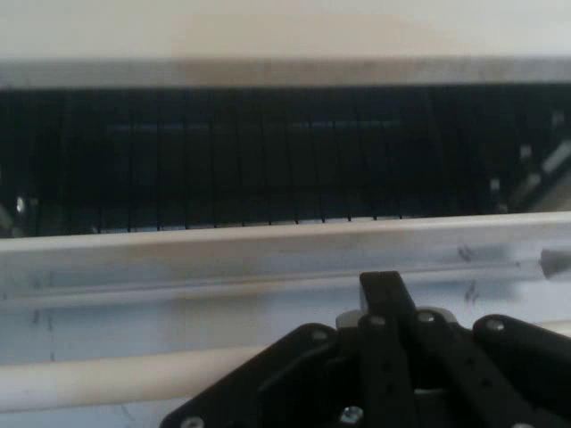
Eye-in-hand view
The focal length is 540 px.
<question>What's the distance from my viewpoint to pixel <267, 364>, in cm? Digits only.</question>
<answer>12.1</answer>
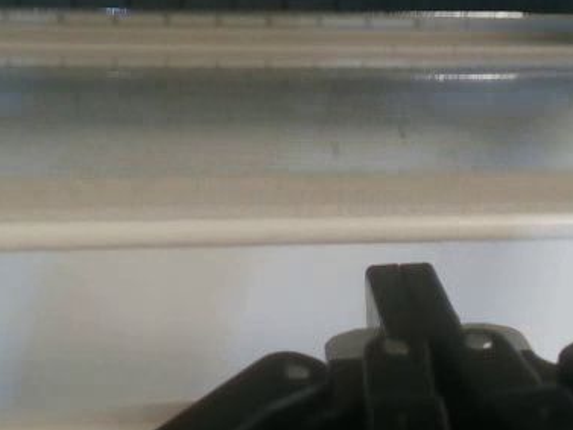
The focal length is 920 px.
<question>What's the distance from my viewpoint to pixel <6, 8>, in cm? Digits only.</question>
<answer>39.0</answer>
